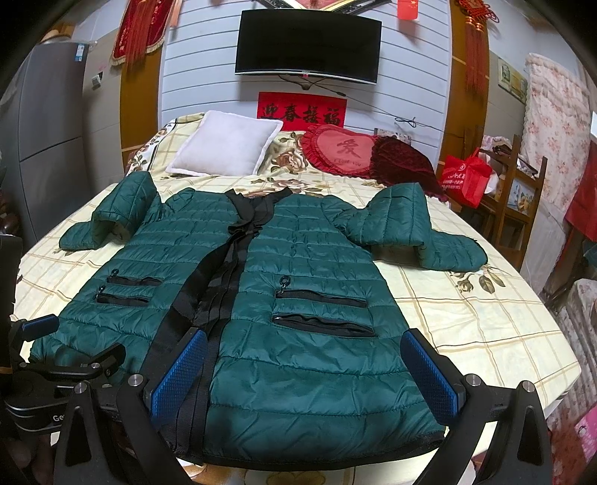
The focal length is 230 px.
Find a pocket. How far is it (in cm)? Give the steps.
Position in the image: (299, 322)
Endpoints: (272, 318), (374, 333)
Size in pixels = sqrt((374 - 272)^2 + (333 - 318)^2) = 103 px
Actual size: about 11.1 cm
Distance = focal length * actual size / size in pixels = 230 * 11.1 / 103 = 24.8 cm
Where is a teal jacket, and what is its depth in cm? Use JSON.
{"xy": [312, 386], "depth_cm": 16.9}
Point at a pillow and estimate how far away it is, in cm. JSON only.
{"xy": [336, 150], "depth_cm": 108.2}
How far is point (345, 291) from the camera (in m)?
0.29
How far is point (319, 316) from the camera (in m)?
0.25
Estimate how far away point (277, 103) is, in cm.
104.4
